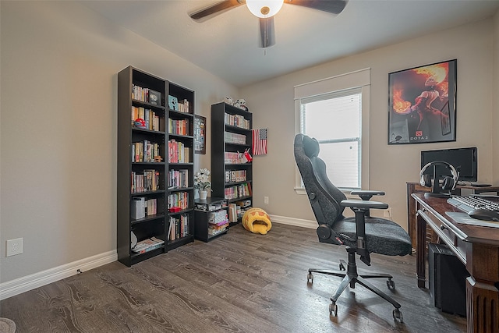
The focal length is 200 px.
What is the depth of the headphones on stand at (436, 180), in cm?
149.7
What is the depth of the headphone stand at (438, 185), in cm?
155.8
